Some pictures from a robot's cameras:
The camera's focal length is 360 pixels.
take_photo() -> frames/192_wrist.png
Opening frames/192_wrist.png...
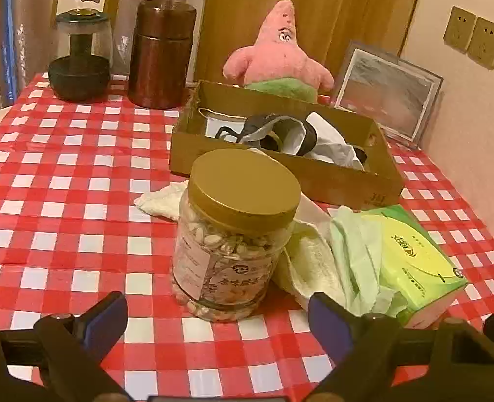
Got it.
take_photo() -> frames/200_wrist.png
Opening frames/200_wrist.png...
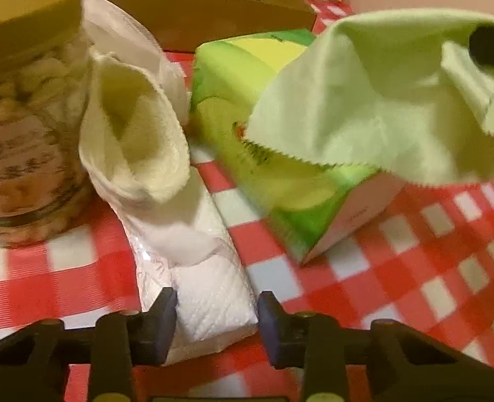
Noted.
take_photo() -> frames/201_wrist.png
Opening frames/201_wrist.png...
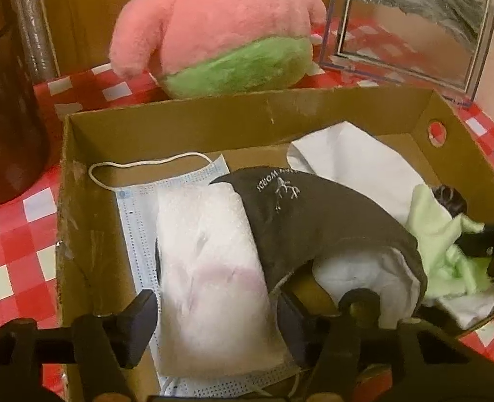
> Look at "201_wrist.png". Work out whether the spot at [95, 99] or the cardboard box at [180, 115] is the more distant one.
The spot at [95, 99].
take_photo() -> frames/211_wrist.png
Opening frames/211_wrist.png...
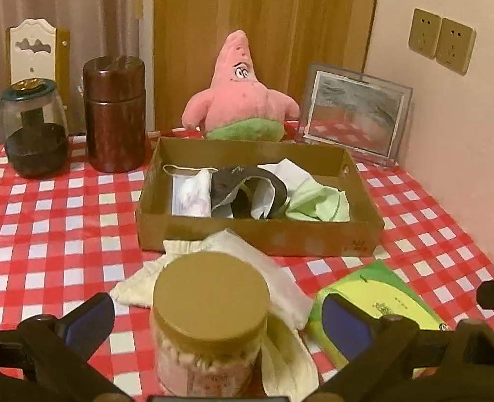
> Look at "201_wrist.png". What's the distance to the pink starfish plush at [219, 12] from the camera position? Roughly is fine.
257 mm.
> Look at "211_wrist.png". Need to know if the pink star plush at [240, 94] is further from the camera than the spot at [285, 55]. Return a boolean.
False
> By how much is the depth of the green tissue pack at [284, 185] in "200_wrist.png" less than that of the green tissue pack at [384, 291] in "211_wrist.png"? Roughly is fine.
160 mm.
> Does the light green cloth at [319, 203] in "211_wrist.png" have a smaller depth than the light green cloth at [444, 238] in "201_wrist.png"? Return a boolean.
False
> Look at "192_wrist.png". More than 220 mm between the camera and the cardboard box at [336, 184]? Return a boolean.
True
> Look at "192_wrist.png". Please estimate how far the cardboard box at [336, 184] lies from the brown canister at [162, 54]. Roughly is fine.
369 mm.
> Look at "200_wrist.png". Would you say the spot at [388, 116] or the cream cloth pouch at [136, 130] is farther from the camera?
The cream cloth pouch at [136, 130].
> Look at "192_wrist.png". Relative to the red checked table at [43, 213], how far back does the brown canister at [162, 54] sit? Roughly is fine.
207 mm.
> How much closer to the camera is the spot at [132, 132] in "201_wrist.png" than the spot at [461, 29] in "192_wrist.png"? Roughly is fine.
343 mm.
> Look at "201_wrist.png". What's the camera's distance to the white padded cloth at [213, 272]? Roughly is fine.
155 mm.
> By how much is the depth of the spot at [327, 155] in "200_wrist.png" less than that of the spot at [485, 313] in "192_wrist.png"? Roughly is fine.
240 mm.
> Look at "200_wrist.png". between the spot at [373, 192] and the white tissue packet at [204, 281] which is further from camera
The spot at [373, 192].
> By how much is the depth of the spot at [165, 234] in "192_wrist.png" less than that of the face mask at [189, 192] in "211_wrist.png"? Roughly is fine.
115 mm.
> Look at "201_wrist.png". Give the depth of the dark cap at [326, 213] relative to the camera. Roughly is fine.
198 mm.
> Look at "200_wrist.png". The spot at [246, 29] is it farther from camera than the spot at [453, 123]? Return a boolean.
True
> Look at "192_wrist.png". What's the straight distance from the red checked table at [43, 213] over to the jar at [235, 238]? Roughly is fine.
257 mm.
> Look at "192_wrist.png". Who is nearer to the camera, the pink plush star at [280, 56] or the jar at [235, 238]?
The jar.
